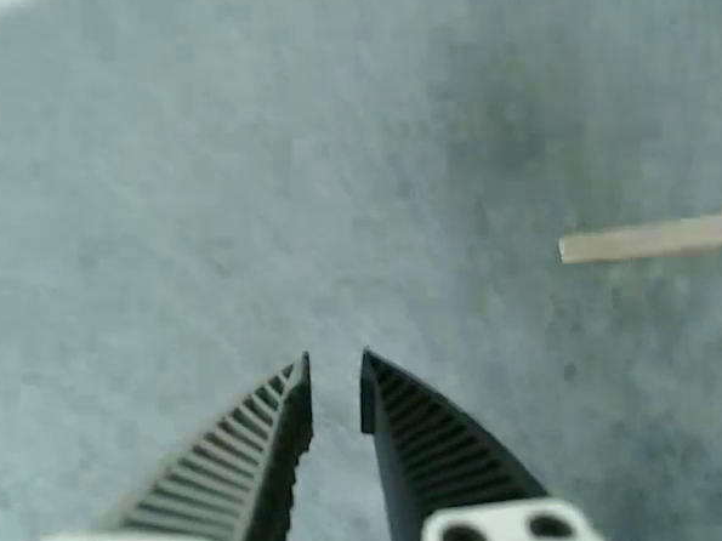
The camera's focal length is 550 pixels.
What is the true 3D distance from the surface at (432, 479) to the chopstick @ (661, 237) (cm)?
26.5
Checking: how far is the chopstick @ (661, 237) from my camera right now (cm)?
30.3
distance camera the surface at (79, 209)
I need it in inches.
15.4
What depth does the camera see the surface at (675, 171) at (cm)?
31.0
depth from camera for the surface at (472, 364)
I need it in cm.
30.6
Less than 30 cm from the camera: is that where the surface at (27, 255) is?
no
